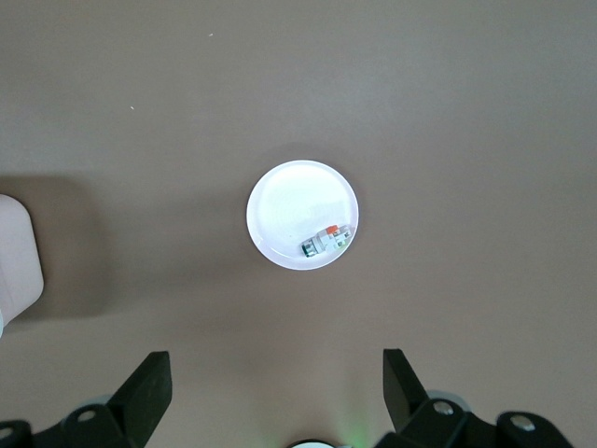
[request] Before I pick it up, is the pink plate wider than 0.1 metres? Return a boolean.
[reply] true
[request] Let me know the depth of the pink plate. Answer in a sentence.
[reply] The range from the camera to the pink plate is 0.60 metres.
